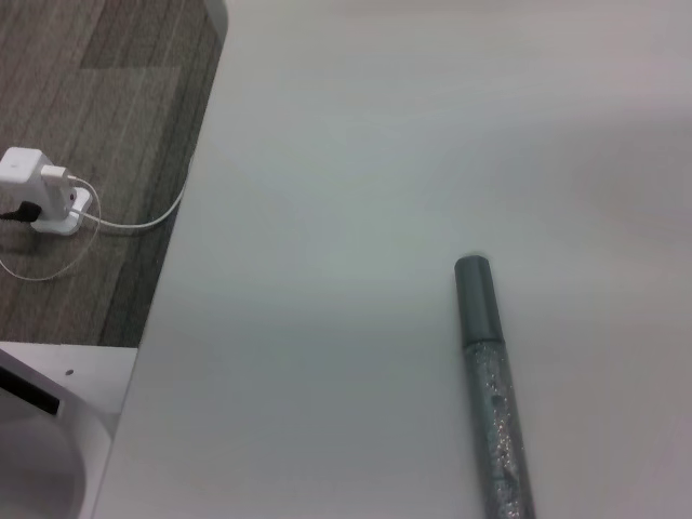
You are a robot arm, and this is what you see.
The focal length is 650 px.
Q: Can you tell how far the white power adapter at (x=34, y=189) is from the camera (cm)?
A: 111.9
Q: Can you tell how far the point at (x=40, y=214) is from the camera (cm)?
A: 118.7
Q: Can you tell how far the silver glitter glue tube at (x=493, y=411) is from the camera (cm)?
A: 20.1
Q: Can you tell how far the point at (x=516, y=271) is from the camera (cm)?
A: 23.6
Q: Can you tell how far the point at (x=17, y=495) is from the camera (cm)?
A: 58.3
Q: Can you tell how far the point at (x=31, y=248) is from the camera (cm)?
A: 121.7
